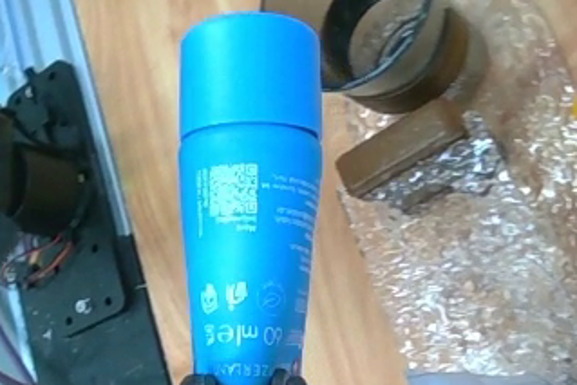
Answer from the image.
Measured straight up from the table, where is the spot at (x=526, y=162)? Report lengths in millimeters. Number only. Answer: 0
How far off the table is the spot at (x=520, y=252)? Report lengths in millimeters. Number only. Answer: 39
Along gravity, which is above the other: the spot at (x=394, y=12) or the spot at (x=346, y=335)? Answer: spot at (x=394, y=12)
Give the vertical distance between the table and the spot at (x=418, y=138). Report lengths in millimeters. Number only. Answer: 83
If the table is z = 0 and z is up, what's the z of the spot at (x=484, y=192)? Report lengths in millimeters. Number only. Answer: 56
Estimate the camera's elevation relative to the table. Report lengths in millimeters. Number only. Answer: 409
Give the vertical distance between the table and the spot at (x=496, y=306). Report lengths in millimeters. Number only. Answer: 37
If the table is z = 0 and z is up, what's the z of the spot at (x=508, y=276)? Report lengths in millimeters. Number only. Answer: 37
